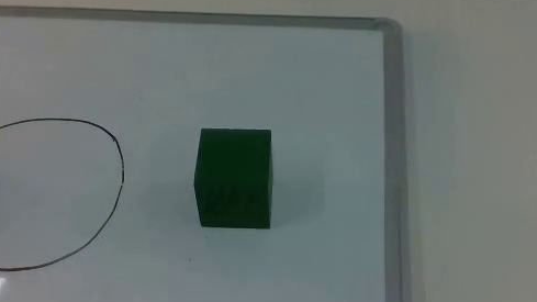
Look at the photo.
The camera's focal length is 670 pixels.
Q: Measuring horizontal pixel position from the image's left edge, is the green cube near <235, 165> nearer to that edge than the circle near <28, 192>?
[1] no [2] yes
A: 1
Q: For someone standing in front of the camera and facing it, is the circle to their left or right?
[1] left [2] right
A: 2
